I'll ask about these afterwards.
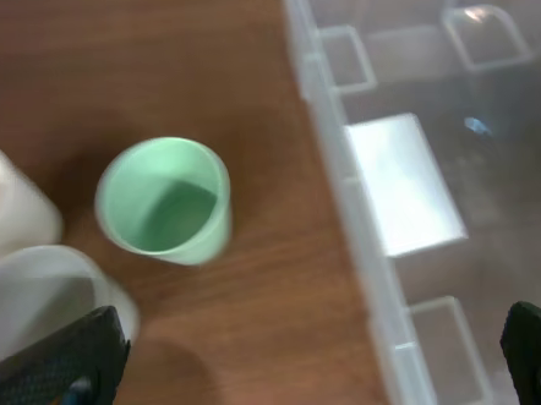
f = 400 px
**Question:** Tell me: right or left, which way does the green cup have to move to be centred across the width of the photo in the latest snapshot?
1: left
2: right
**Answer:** 2

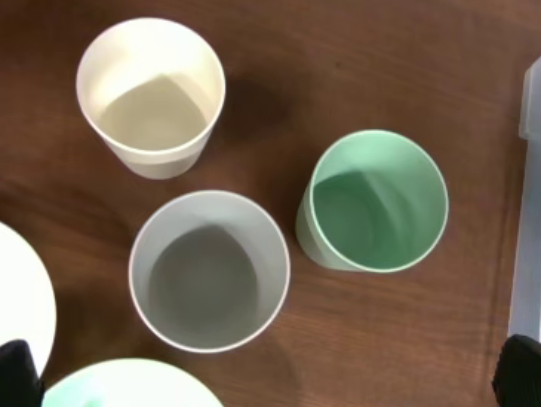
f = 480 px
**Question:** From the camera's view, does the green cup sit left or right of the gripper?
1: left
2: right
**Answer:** 2

